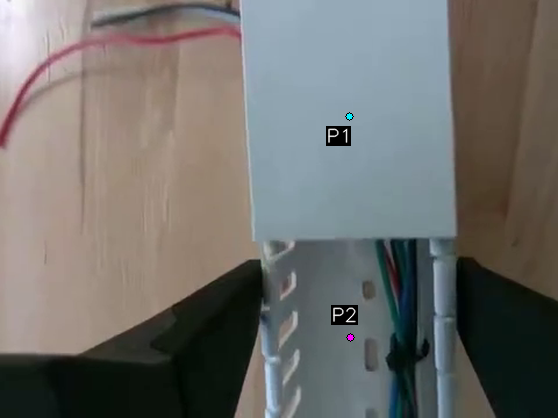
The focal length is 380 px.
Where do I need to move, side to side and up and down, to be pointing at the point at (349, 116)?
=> Go 0.003 metres left and 0.047 metres up.
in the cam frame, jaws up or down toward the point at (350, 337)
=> Shift down, then it points at the point at (350, 337).
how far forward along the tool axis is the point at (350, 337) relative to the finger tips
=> About 0.010 metres.
